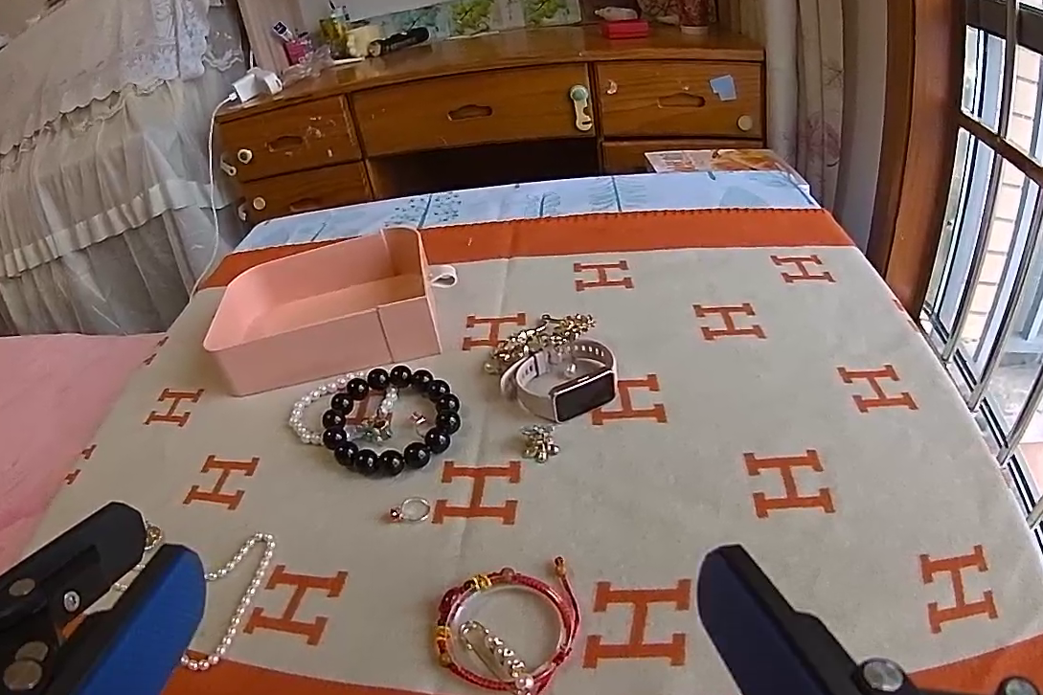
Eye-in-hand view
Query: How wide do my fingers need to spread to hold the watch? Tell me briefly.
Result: 0.066 metres
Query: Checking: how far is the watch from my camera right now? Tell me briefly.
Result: The watch sits about 0.339 metres away.
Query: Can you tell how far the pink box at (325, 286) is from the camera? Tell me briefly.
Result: Close to 0.524 metres.
